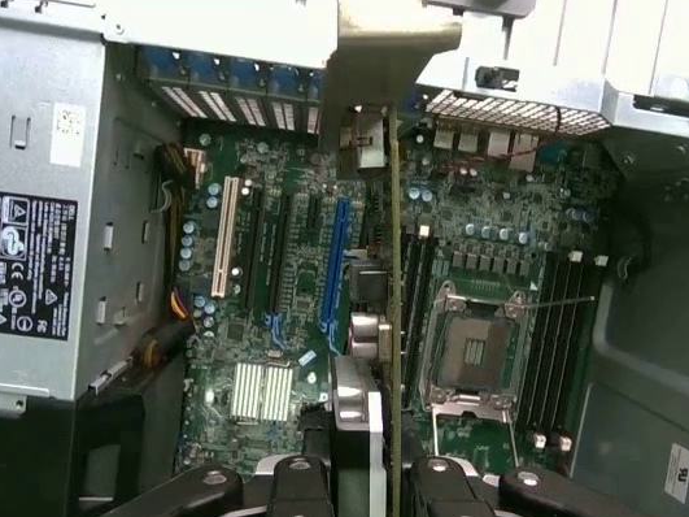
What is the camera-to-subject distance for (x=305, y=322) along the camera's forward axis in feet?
1.26

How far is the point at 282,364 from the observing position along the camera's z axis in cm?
37.9

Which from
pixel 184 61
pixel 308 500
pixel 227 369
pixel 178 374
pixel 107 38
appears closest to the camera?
pixel 308 500

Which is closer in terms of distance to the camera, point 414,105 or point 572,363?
point 414,105

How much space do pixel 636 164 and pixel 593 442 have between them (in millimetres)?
205

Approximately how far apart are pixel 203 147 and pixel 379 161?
0.27 meters

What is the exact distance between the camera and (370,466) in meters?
0.12

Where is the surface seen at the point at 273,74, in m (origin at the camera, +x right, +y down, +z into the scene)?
(-0.036, -0.091, 0.254)

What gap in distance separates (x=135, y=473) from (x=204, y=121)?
23.8cm

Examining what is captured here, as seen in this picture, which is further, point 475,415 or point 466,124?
point 475,415

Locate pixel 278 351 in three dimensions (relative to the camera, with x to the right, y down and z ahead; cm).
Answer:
(-5.0, 6.9, 38.0)

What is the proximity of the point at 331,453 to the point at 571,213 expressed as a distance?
0.33 metres

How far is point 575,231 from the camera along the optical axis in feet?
1.29

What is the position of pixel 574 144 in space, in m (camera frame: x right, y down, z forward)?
(0.166, -0.082, 0.376)

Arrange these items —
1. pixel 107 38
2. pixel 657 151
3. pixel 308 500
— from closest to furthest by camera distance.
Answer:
pixel 308 500, pixel 107 38, pixel 657 151

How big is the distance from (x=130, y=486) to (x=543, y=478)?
24.1cm

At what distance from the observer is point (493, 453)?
40.3 cm

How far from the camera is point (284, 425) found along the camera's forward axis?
0.39 m

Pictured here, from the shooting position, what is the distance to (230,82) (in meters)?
0.26

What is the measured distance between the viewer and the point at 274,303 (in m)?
0.37

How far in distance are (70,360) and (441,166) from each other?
0.897 feet

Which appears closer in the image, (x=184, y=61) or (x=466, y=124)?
(x=184, y=61)

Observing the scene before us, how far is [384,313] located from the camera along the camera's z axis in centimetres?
13.4
